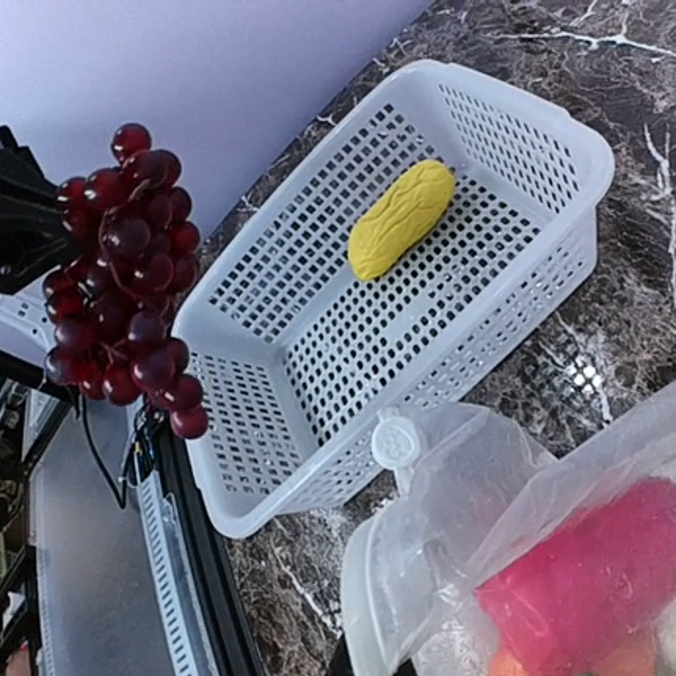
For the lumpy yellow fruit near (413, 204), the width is 4.8 cm.
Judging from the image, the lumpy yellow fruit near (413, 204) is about 12.0 cm long.
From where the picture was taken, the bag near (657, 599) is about 19.1 cm away.
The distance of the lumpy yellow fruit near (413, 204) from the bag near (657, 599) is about 34.7 cm.
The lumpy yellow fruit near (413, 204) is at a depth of 43.0 cm.
